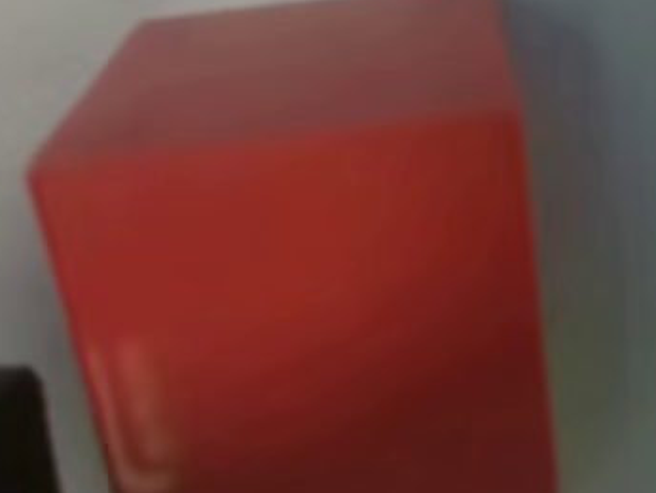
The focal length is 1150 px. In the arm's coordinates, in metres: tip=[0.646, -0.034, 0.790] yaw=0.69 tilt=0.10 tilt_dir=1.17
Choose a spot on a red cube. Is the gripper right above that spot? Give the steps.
Red cube: at (309, 264)
Going straight down, the gripper lands at: (499, 399)
Offset right in the image ≈ -0.019 m
Offset up in the image ≈ 0.020 m
Image right, in the arm's axes = (cos(yaw), sin(yaw)) = (cos(0.69), sin(0.69)) = (0.771, 0.637)
Image up, in the arm's axes = (-sin(yaw), cos(yaw)) = (-0.637, 0.771)
Move = offset right × image right + offset up × image up = -0.019 × (0.771, 0.637) + 0.020 × (-0.637, 0.771) = (-0.027, 0.003) m
Goal = tip + move = (0.646, -0.034) + (-0.027, 0.003) = (0.619, -0.031) m
Distance to move = √((-0.027)² + 0.003²) = 0.027 m
Lined up (within 0.02 m)? 0.027 ≥ 0.02, so no
